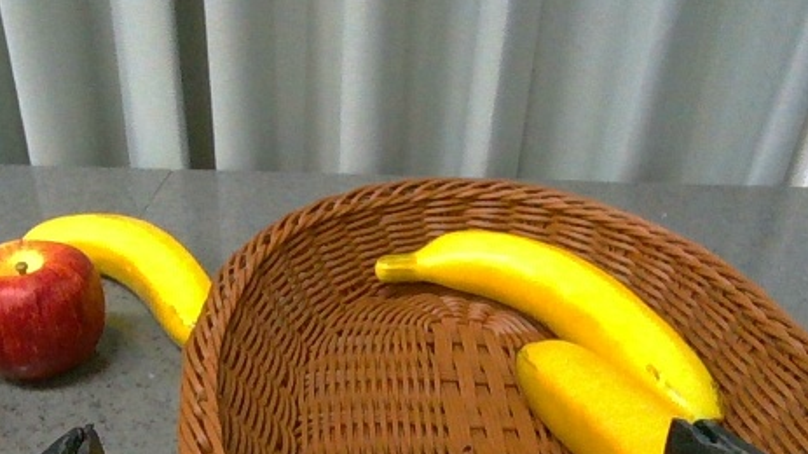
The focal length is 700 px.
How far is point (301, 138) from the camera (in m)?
0.66
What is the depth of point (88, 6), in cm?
61.6
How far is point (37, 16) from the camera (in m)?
0.59
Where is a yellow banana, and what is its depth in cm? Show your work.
Location: (575, 297)
Opposite edges: (426, 244), (706, 367)
Span in the image = √((706 − 426)² + (367 − 244)²) = 306 px
Physical span ≈ 16.1 cm
Depth = focal length × physical span ÷ span in the image = 700 × 16.1 ÷ 306 = 36.8 cm
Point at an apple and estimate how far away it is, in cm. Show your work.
Location: (28, 294)
Opposite edges: (30, 240), (30, 379)
Span in the image = 379 − 240 = 139 px
Physical span ≈ 7.5 cm
Depth = focal length × physical span ÷ span in the image = 700 × 7.5 ÷ 139 = 37.8 cm
